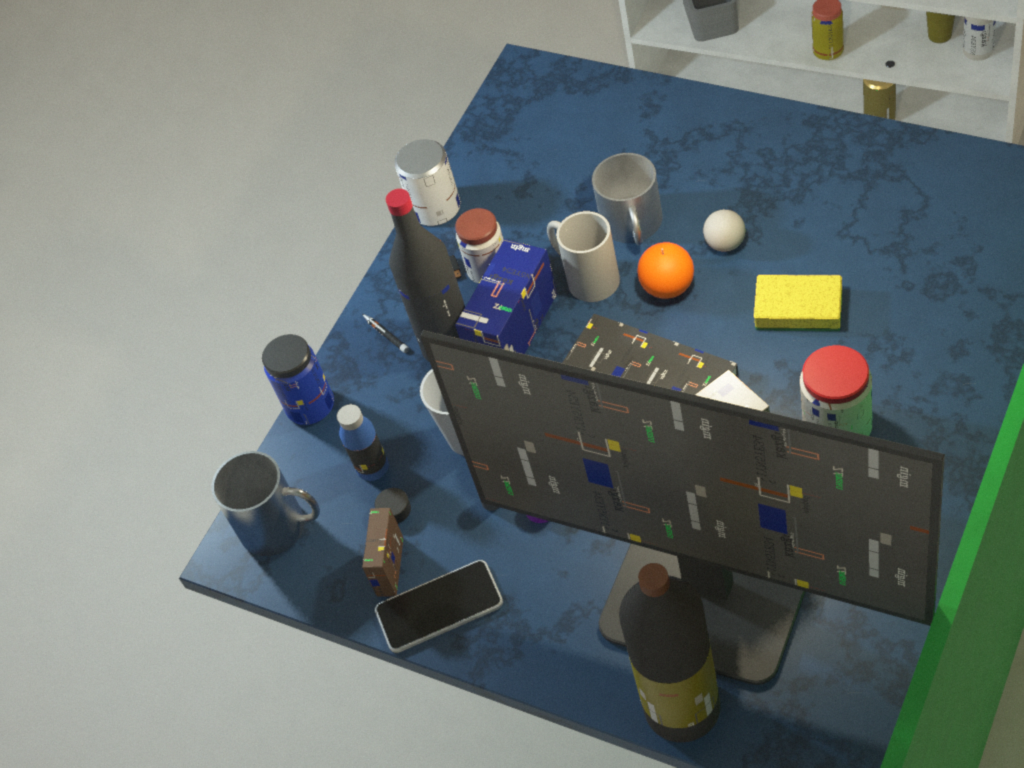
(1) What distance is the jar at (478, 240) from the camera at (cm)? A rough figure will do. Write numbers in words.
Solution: Two hundred twenty-four centimetres
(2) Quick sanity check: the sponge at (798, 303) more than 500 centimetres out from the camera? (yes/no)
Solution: No
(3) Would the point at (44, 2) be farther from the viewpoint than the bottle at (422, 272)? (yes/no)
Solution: Yes
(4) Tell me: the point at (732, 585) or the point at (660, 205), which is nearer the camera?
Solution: The point at (732, 585)
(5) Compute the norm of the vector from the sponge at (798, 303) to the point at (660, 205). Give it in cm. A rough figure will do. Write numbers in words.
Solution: Twenty-six centimetres
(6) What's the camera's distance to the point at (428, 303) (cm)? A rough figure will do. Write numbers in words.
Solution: Two hundred fourteen centimetres
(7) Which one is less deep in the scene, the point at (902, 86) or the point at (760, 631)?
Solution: The point at (760, 631)
